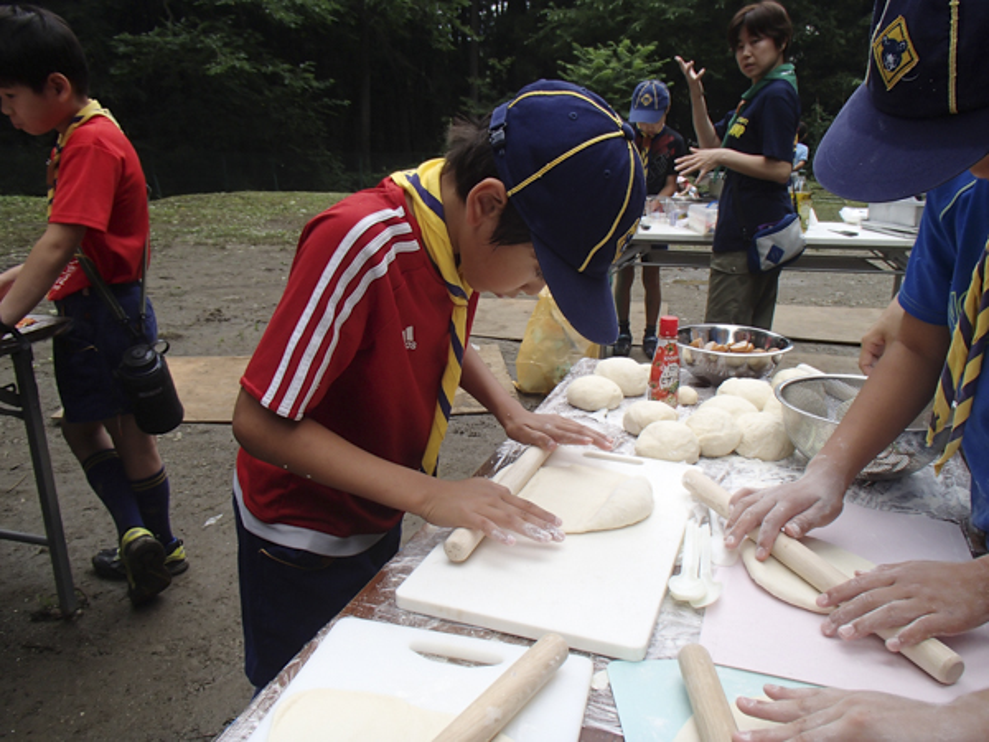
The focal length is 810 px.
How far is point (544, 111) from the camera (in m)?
0.75
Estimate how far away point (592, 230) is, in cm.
75.2
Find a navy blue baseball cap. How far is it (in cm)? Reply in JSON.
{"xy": [571, 193], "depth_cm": 73.7}
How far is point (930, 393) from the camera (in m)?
0.91
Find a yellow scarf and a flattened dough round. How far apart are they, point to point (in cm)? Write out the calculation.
Yellow scarf: pixel (457, 289), depth ≈ 86.1 cm
Flattened dough round: pixel (590, 497), depth ≈ 89.8 cm
Gap across the image ≈ 26.8 cm
Depth gap = 89.8 − 86.1 = 3.7 cm
Straight-line distance = √(gap across the image² + depth gap²) = √(26.8² + 3.7²) = 27.1 cm
